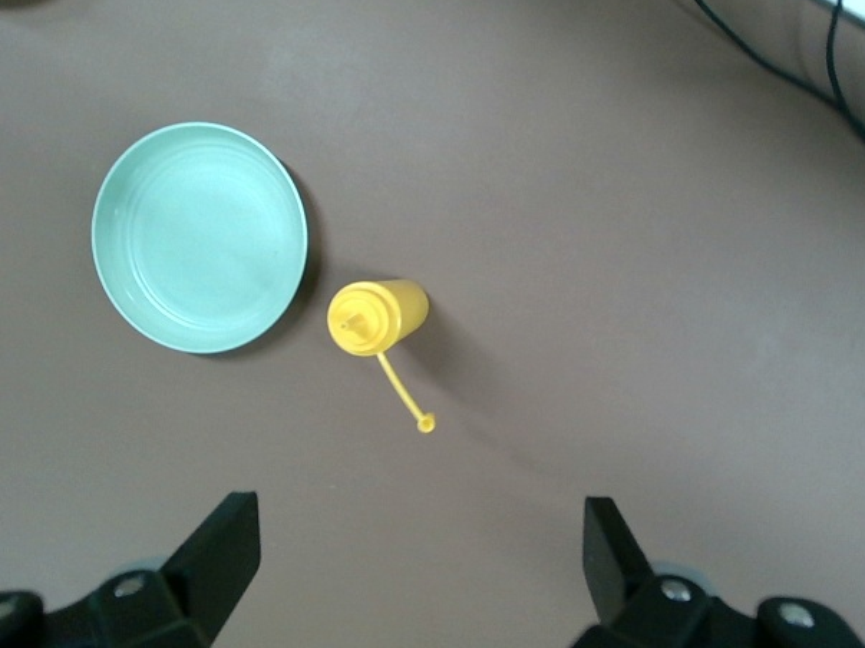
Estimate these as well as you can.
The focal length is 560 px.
<question>How far are the pincers' tips from the yellow squeeze bottle?</question>
<answer>roughly 19 cm</answer>
<question>Is the mint-green plate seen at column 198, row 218 left or right of the gripper, and by how much?</question>
<answer>That's 22 cm to the left.</answer>
<question>how far in front of the tool tip is the mint-green plate, along the approach</question>
<answer>It's 35 cm.</answer>
<question>Report the mint-green plate's offset above or below the gripper's aim line in the end effector's frame.</question>
<answer>Target offset 10 cm up.</answer>
